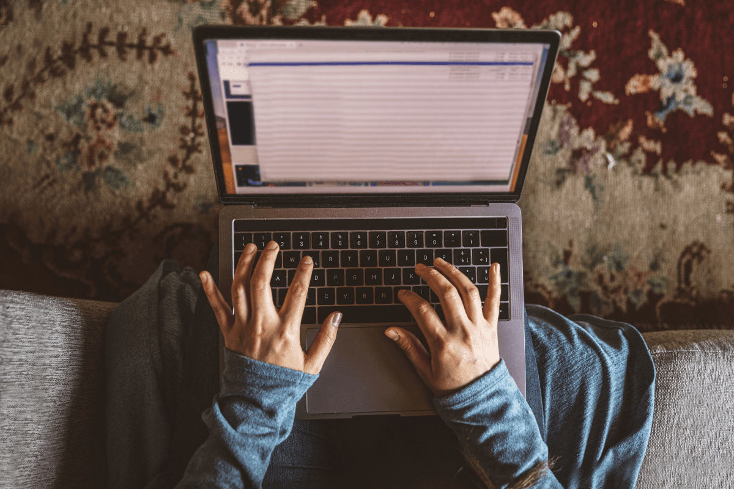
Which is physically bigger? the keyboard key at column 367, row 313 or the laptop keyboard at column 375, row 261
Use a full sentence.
Comparing the keyboard key at column 367, row 313 and the laptop keyboard at column 375, row 261, the one that measures more along its longest axis is the laptop keyboard.
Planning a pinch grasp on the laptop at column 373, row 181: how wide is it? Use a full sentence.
The width across the laptop at column 373, row 181 works out to 29.6 cm.
